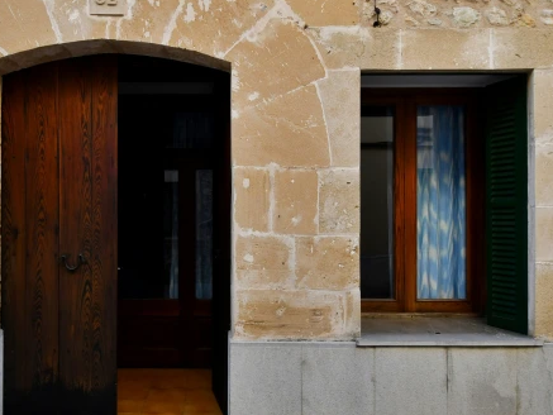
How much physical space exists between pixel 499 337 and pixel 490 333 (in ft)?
0.38

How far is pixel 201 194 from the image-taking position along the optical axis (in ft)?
19.7

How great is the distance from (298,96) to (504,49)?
4.65 feet

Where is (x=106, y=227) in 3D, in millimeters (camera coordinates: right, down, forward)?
(-1245, 144, 3866)

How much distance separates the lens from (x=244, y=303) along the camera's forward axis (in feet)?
11.8

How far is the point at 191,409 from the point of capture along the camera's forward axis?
4.49m

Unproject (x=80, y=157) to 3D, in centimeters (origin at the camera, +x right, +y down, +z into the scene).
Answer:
(-144, -37, 385)

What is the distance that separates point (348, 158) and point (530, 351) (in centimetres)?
175

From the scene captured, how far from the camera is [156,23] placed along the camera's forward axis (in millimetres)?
3603

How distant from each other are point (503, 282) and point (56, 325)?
3.26 m

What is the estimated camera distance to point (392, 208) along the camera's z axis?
4.48m

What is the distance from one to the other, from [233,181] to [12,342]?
2020mm

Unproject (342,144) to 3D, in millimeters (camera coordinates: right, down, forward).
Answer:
(422, -414, 3696)

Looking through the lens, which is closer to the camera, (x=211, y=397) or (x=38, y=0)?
(x=38, y=0)

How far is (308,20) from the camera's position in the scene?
3.72 m

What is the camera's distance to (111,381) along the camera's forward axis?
3.87m

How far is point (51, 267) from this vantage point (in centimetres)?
381

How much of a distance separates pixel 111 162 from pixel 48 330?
1319 millimetres

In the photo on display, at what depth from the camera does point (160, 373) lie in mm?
5531

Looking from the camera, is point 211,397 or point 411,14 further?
point 211,397

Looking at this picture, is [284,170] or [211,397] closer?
[284,170]
